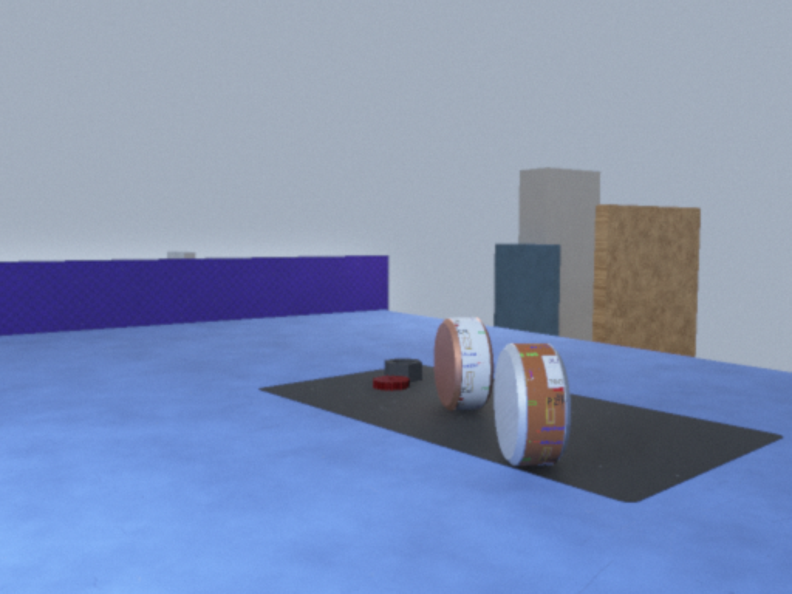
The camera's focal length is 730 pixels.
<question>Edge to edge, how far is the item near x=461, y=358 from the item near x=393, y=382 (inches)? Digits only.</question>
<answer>2.3</answer>
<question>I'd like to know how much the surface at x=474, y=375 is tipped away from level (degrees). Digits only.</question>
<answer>86</answer>
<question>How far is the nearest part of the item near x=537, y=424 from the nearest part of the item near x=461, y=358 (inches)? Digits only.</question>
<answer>3.1</answer>
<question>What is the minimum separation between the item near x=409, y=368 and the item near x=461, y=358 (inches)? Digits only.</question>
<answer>3.5</answer>
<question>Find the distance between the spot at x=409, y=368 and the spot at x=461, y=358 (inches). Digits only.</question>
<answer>6.9</answer>
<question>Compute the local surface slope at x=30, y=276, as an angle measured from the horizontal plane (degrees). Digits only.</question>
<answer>90</answer>
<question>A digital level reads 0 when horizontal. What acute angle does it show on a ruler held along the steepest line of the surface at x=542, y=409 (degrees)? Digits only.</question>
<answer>82</answer>
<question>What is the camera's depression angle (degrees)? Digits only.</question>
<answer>5</answer>
